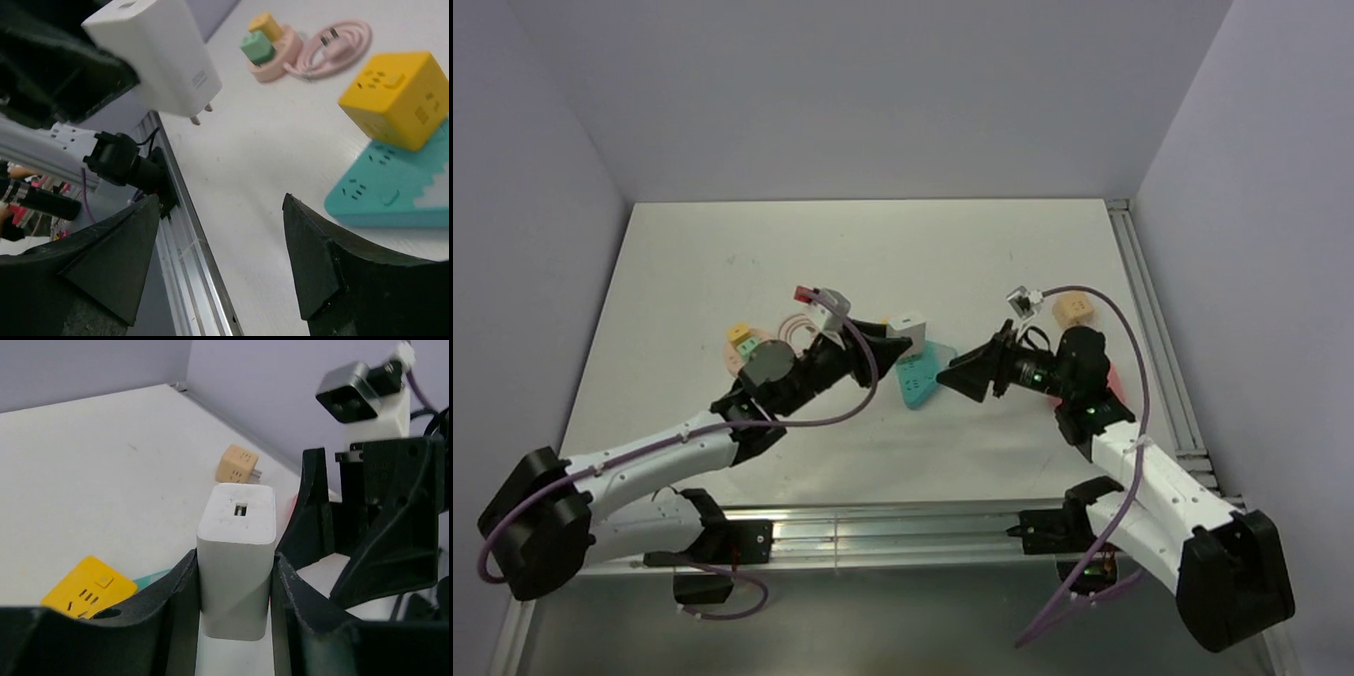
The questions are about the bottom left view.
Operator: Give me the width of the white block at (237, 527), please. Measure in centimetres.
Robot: 2.9
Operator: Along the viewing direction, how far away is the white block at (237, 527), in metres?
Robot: 0.122
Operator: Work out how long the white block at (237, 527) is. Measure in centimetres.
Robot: 7.3
